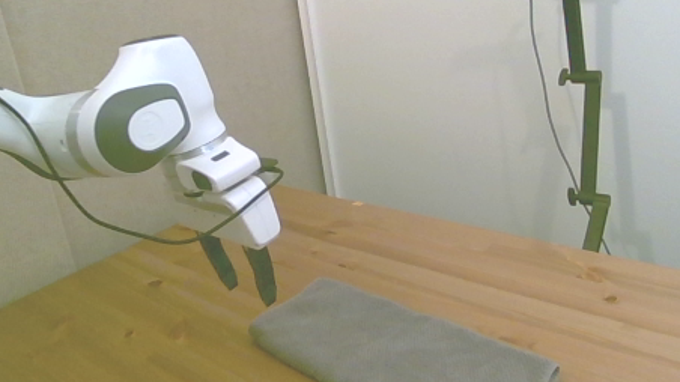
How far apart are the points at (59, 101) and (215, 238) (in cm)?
26.5
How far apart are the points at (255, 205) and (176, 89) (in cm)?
15.2
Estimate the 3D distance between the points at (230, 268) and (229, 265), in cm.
0.5
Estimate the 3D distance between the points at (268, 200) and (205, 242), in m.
0.165
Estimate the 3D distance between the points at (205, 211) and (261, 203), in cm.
9.9
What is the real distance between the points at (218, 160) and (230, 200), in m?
0.050
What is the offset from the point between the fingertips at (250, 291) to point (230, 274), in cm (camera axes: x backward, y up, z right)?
-2.5, 1.5, -3.1
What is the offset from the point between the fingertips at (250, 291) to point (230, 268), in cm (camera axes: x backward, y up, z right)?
-2.5, 2.3, -3.0
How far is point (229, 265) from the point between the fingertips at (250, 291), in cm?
4.8
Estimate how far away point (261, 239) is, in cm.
66.3
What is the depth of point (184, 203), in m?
0.761
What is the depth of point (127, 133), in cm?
58.0
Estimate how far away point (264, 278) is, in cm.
72.3
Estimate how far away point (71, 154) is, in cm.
60.0
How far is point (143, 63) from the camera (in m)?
0.630
